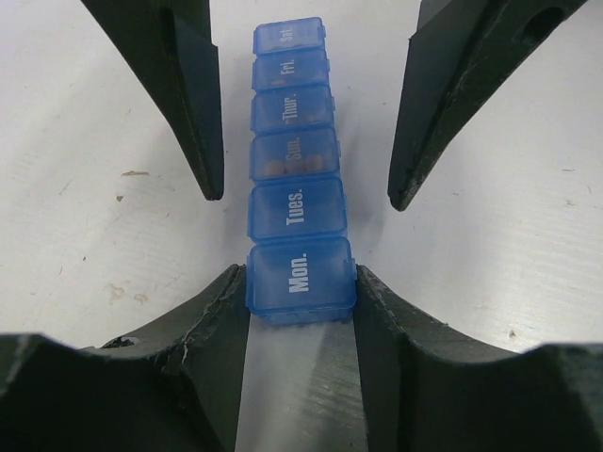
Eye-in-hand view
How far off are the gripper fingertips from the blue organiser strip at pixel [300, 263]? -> 0.6 in
